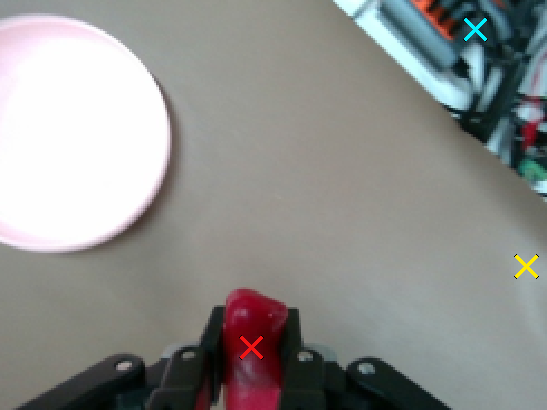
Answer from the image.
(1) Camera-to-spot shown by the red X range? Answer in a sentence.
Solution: The camera is 12.8 cm from the spot shown by the red X.
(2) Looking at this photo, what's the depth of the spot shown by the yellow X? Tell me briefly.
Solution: Close to 38.0 cm.
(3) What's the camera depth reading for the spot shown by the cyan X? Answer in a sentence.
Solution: I'd estimate 34.4 cm.
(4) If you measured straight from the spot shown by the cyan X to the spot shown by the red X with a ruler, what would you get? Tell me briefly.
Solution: Estimated: 37.0 cm.
